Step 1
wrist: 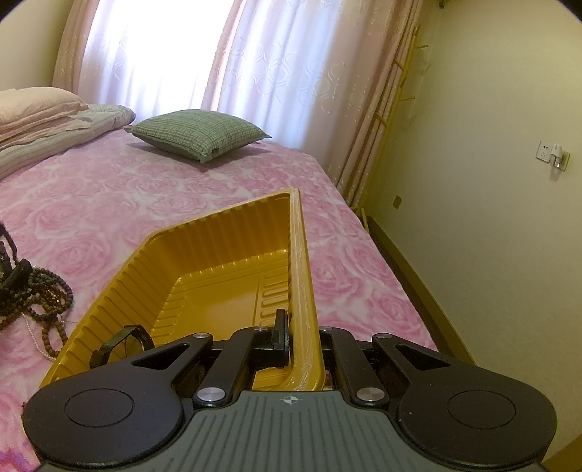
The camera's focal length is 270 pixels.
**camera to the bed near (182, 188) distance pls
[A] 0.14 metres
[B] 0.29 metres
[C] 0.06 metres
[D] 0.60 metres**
D

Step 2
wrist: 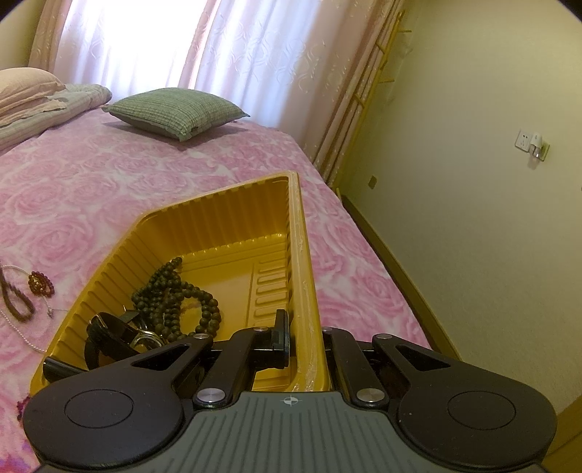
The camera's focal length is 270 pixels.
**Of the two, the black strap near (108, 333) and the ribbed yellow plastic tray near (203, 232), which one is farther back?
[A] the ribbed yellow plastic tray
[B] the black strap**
A

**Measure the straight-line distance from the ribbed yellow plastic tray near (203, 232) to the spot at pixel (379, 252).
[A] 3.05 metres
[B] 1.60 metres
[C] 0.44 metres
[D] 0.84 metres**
B

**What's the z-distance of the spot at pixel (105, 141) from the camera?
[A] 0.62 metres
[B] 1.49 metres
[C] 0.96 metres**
A

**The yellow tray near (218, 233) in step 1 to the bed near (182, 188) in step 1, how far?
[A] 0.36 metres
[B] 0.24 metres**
A

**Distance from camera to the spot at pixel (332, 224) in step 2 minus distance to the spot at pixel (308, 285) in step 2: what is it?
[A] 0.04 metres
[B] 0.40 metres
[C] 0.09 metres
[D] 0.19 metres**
B

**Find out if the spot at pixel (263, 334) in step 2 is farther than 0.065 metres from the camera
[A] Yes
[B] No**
A

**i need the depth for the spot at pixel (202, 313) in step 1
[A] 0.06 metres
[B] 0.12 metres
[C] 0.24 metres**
C

